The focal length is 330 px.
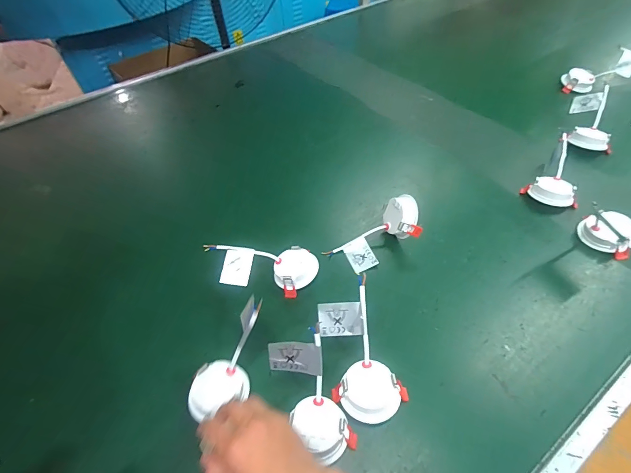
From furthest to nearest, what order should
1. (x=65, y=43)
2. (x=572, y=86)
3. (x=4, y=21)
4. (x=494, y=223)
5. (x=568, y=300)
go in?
1. (x=65, y=43)
2. (x=4, y=21)
3. (x=572, y=86)
4. (x=494, y=223)
5. (x=568, y=300)

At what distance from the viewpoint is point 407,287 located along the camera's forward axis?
51.3 cm

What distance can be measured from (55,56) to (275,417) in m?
2.753

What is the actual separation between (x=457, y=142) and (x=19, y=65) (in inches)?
100.28

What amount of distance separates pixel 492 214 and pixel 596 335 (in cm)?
24.9

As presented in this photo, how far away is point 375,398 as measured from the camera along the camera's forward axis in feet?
1.274

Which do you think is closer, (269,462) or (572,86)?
(269,462)

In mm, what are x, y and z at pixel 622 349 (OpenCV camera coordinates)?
(393, 145, 427)

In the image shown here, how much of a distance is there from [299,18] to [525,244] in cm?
221.4

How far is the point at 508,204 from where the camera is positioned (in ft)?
2.065

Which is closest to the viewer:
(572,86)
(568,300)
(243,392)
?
(243,392)

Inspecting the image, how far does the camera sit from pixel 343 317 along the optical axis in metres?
0.414

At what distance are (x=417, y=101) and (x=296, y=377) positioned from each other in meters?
0.745

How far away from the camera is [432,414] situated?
40.0 centimetres

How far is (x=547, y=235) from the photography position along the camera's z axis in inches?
21.96

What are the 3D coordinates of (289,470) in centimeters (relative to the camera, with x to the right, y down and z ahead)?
(-2.2, 19.2, 27.4)

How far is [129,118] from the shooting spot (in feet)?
3.034

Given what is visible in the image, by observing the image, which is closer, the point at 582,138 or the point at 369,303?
the point at 369,303

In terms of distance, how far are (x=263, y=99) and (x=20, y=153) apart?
2.756 ft

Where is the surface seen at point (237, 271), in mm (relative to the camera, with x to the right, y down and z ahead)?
(-120, 53, 510)

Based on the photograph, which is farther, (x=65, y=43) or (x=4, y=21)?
(x=65, y=43)

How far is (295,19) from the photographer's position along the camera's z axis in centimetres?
217.7

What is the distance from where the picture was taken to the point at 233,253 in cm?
51.9
